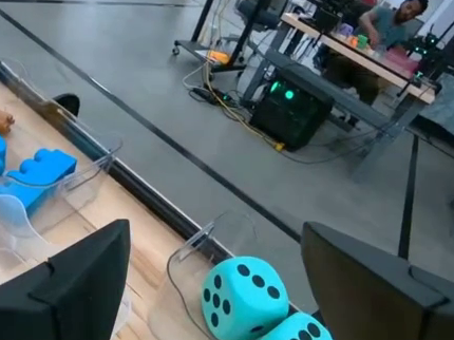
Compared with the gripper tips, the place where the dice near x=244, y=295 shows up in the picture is lower.
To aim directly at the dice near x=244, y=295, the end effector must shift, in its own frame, down.
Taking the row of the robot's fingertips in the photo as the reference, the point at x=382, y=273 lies below it.
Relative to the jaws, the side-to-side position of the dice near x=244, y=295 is 57 mm right.
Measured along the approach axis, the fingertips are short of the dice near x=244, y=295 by 222 mm.
